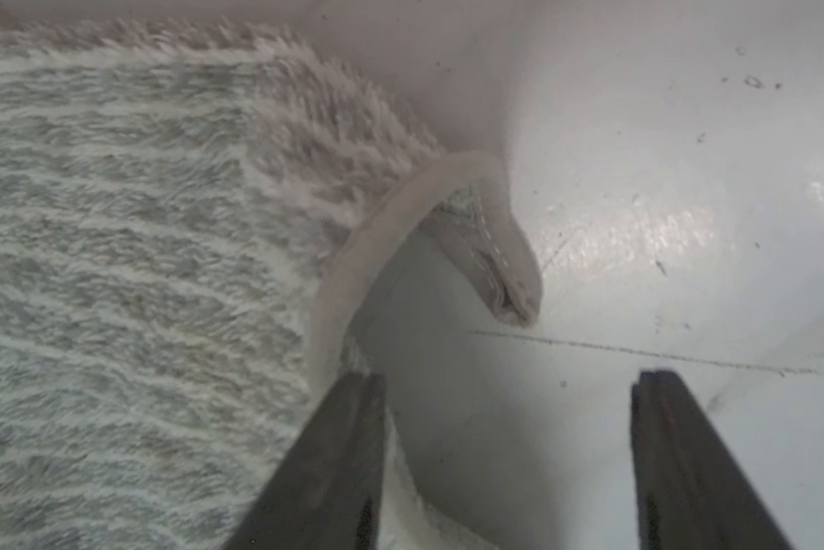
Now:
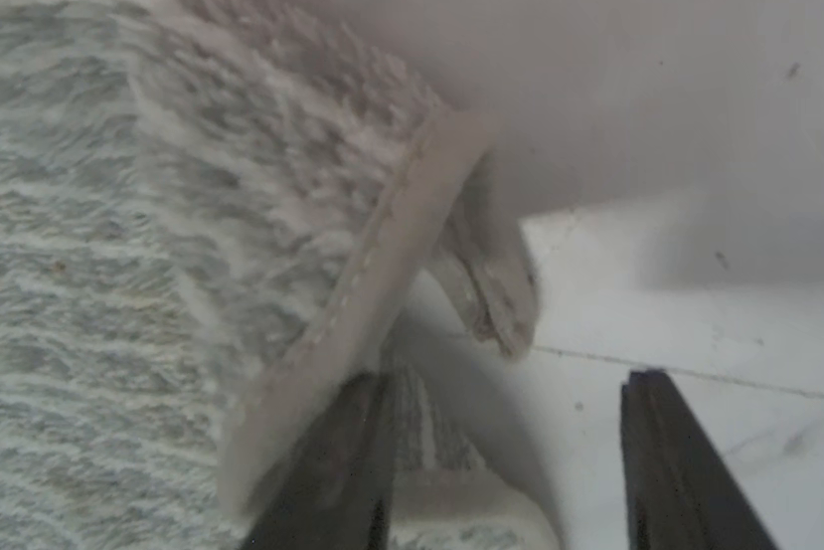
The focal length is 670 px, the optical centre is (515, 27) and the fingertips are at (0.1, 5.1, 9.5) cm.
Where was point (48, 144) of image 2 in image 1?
[176, 183]
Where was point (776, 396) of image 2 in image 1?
[700, 366]
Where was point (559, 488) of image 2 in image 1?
[546, 453]
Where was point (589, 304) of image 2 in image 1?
[572, 303]
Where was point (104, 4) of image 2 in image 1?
[267, 64]
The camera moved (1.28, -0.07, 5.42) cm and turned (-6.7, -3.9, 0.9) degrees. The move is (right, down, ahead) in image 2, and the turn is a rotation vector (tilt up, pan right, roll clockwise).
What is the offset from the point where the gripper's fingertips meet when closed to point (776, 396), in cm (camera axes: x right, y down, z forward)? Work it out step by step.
In image 1: (700, 366)
Lens distortion: small
Without the rotation = (700, 366) rotated by (6.7, 3.9, -0.9) degrees = (744, 275)
Disparity in y = 275 - 396 = -121 px
Pixels from centre = 275 - 27 = 248 px
Depth = (focal length * move down - pixels from centre * move ahead) / disparity = (670 * (-0.07) - 248 * 5.42) / (-121) = (-46.9 - 1344.16) / (-121) = -1391.06 / (-121) = 11.5 cm
Right of the camera ~ 4.5 cm
Down from the camera ~ 5.9 cm
From the fingertips = (right, down, depth) - fingertips = (4.5, 5.9, 11.5) - (0.1, 5.1, 9.5) = (4.4, 0.8, 2.0) cm
Between the fingers? maybe
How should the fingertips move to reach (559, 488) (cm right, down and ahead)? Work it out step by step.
In image 1: (546, 453)
Lens distortion: small
Without the rotation = (546, 453) rotated by (6.7, 3.9, -0.9) degrees = (594, 351)
Disparity in y = 351 - 488 = -137 px
Pixels from centre = 351 - 27 = 324 px
Depth = (focal length * move down - pixels from centre * move ahead) / disparity = (670 * (-0.07) - 324 * 5.42) / (-137) = (-46.9 - 1756.08) / (-137) = -1802.98 / (-137) = 13.2 cm
Right of the camera ~ 0.9 cm
Down from the camera ~ 8.5 cm
From the fingertips = (right, down, depth) - fingertips = (0.9, 8.5, 13.2) - (0.1, 5.1, 9.5) = (0.8, 3.4, 3.7) cm
Between the fingers? no
